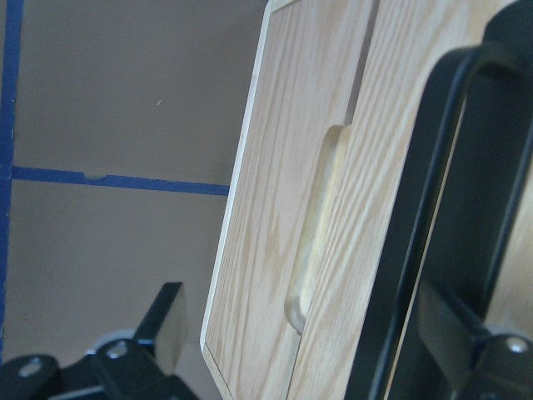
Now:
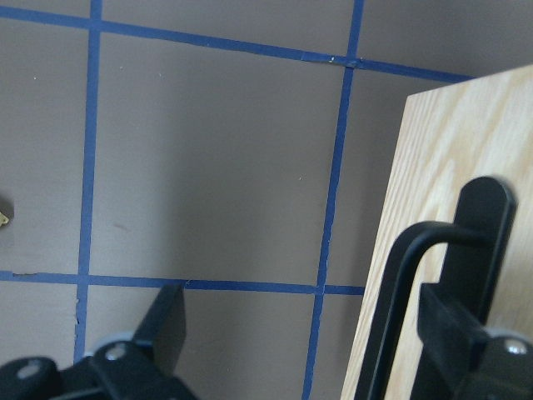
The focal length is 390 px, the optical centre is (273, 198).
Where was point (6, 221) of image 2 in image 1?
out of view
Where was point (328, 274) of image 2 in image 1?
[16, 150]
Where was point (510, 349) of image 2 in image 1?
on the gripper
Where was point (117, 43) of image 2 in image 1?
out of view
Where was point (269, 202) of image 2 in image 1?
out of view
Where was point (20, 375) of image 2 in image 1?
on the gripper
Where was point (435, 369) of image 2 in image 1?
on the gripper
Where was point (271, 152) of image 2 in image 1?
out of view
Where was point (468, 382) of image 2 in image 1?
on the gripper
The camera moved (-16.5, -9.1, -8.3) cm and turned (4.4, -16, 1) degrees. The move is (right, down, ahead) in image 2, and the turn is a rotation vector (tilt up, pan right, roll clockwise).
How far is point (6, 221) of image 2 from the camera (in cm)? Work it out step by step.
Same point in image 1: out of view, so can't triangulate
Depth ≈ 35.6 cm
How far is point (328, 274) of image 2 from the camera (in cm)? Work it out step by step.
Same point in image 1: (16, 150)
Lens distortion: small
Corrected for the turn = (16, 150) rotated by (-4.4, 16, -1) degrees = (151, 187)
Disparity in x = 151 - 328 = -177 px
Pixels from centre = 151 - 273 = -122 px
Depth = (focal length × move right - pixels from centre × move ahead) / disparity = (390 × (-16.5) - (-122) × (-8.3)) / (-177) = (-6435 - 1012.6) / (-177) = -7447.6 / (-177) = 42.1 cm
